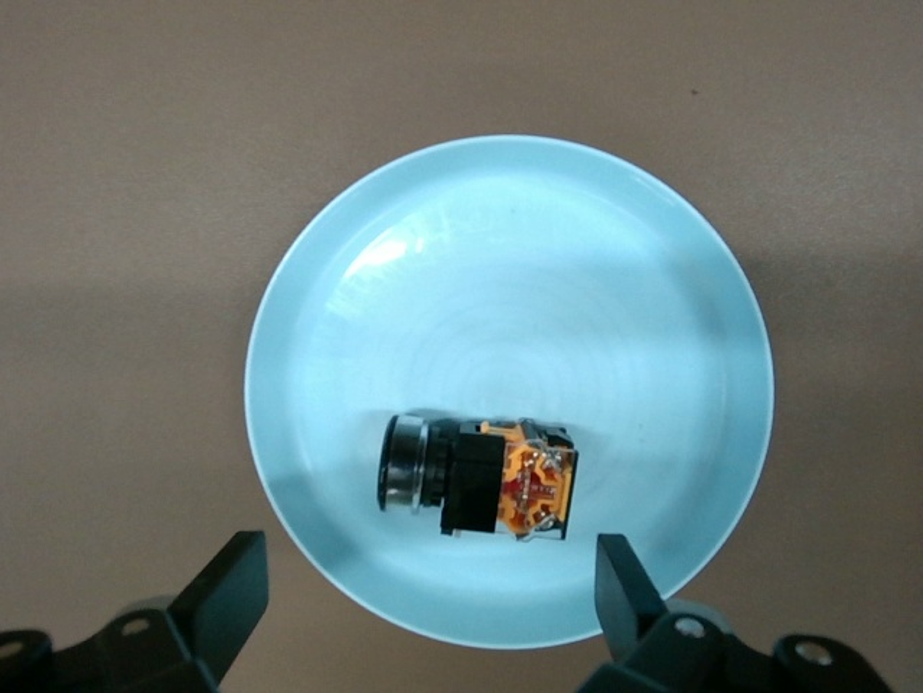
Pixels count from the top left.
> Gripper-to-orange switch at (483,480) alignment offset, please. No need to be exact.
16 mm to the right; 17 mm up.
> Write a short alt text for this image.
A black and orange electrical component lies on a round light blue plate between two dark gripper fingers.
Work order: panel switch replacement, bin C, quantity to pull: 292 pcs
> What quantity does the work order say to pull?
292 pcs
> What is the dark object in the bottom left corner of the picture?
A gripper finger
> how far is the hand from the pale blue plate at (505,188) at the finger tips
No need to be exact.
128 mm.
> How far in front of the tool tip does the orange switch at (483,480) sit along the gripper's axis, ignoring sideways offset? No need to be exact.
26 mm.
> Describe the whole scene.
A round, shiny light blue plate sits on a plain brownish surface, seen from above. A black component with a silver ring and a clear-covered orange section lies on its side in the lower half of the plate. Two dark gripper fingers reach in from the bottom corners.
